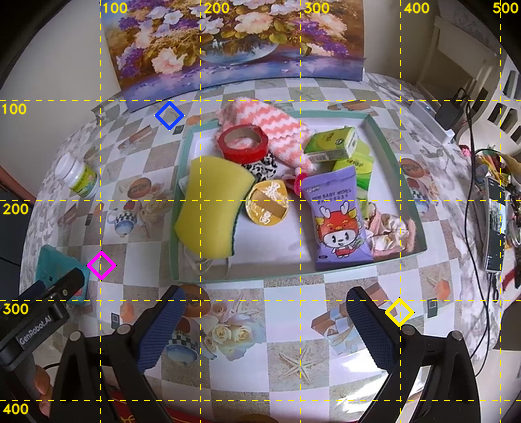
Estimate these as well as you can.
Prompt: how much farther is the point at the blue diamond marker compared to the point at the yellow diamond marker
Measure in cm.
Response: 15.4cm

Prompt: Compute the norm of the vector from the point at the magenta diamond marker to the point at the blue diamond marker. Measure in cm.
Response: 31.7cm

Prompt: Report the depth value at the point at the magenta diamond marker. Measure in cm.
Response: 23.7cm

